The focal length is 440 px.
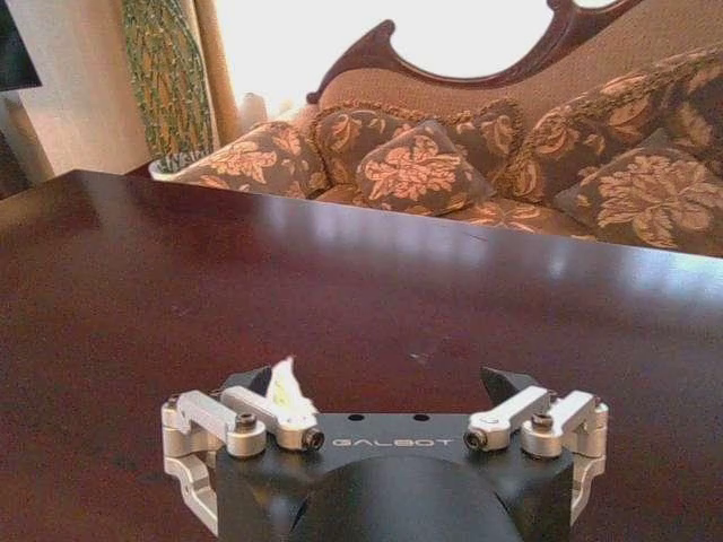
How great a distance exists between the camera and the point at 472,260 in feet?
1.46

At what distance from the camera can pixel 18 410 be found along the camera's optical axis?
0.30m

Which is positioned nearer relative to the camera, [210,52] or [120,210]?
[120,210]

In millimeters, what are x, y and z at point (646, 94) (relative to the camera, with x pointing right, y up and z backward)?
(782, 485, -1188)

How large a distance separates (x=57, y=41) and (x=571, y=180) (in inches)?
96.51

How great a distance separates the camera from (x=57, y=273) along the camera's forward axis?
446 mm

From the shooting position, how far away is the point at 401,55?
1.62m

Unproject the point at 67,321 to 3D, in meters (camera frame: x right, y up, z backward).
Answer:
(-0.254, -0.042, -0.382)

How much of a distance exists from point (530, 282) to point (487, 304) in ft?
0.18

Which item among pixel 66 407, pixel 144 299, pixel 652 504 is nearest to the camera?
pixel 652 504

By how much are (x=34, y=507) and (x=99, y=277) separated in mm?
245

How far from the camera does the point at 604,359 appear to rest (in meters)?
0.33

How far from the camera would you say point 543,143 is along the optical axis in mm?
1309

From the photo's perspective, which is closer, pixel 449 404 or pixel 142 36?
pixel 449 404

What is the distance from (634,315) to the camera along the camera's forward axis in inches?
14.47

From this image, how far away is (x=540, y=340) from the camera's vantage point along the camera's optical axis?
0.34 meters

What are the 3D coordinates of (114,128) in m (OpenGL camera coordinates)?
(-1.420, 0.848, -2.556)

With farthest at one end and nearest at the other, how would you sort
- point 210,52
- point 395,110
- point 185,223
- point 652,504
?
point 210,52 → point 395,110 → point 185,223 → point 652,504

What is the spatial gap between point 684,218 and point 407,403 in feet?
3.58

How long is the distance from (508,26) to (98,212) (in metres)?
1.45

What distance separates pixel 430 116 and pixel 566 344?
1.29m

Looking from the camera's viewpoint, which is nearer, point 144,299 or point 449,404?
point 449,404

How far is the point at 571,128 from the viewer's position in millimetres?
1271
